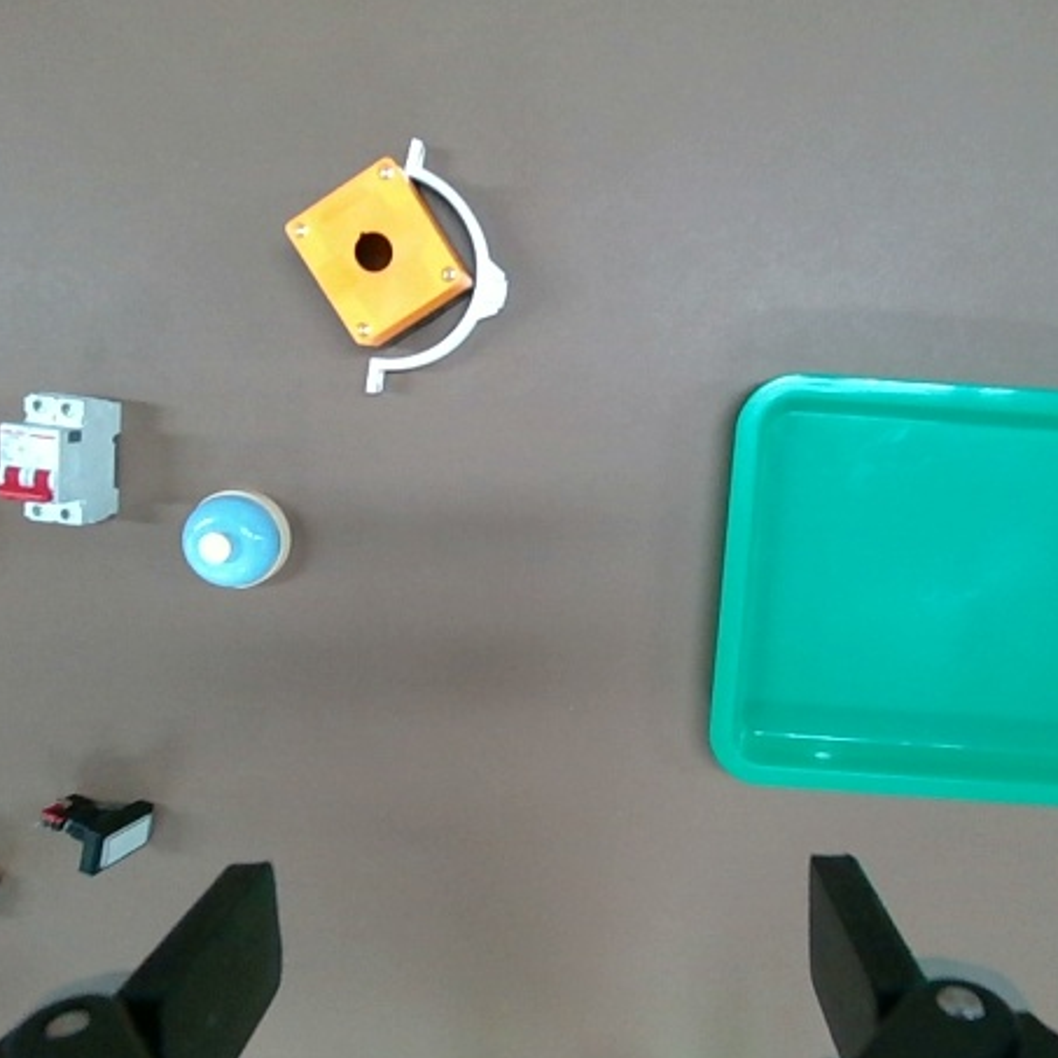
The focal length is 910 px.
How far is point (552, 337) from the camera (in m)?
0.567
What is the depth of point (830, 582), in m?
0.587
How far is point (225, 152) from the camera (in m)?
0.553
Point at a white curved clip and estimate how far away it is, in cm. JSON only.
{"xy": [491, 286], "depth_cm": 54.8}
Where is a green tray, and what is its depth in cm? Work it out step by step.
Location: (989, 589)
Edge pixels: (984, 797), (1011, 390)
Size in the image = sqrt((1011 - 984)**2 + (797 - 390)**2) = 408 px
Real size ~ 26.2 cm
Distance = focal length * real size / size in the image = 910 * 26.2 / 408 = 58.4 cm
